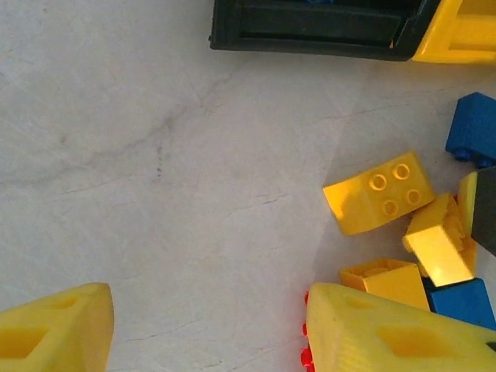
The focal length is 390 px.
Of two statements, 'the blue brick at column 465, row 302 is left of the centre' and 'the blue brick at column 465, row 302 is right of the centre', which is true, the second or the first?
the second
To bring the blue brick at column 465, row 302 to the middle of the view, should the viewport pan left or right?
right
